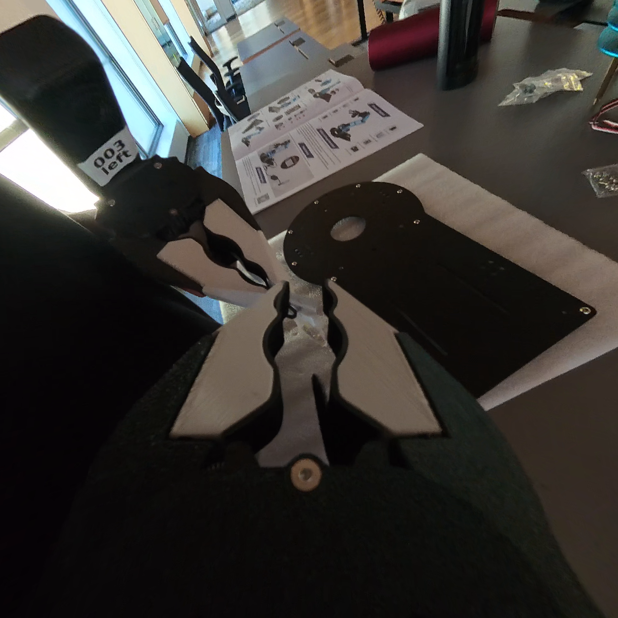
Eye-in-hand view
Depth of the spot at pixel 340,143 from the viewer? 42.4 cm from the camera.
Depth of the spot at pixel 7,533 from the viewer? 12.5 cm from the camera.
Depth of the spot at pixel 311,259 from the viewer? 29.0 cm from the camera.
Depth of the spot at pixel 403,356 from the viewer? 8.4 cm from the camera.
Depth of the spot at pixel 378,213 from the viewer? 29.1 cm from the camera.
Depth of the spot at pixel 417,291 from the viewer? 22.4 cm from the camera.
